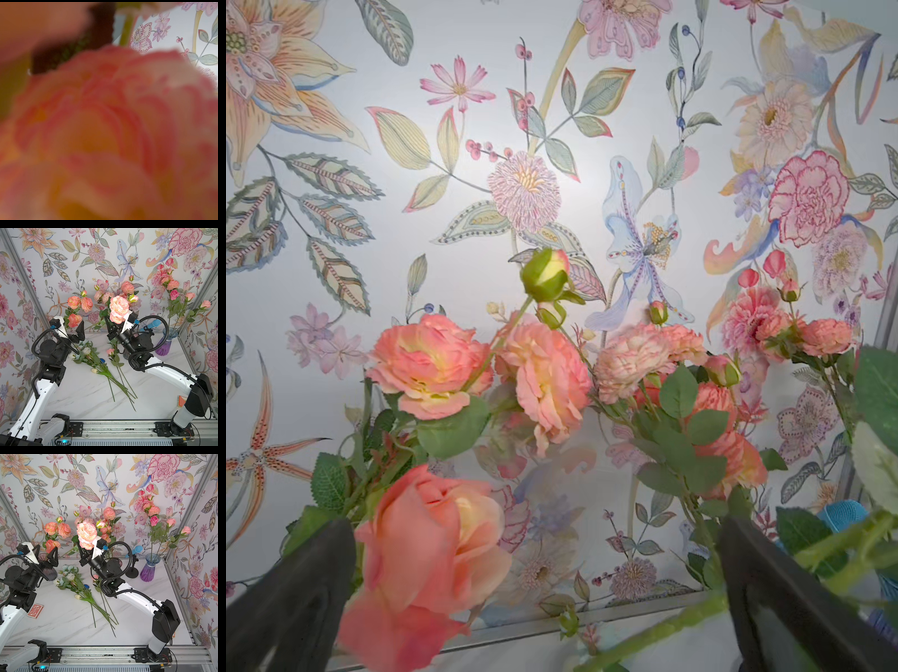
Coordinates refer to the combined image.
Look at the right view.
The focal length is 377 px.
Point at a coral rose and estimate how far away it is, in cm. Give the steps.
Location: (430, 559)
Edge pixels: (360, 526), (472, 608)
Apparent size = √((472 − 360)² + (608 − 526)²) = 139 px
Physical size ≈ 6.0 cm
Distance = focal length × physical size ÷ apparent size = 377 × 6.0 ÷ 139 = 16.3 cm
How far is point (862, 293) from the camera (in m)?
0.705
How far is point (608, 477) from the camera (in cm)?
62.0
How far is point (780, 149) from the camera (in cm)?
60.2
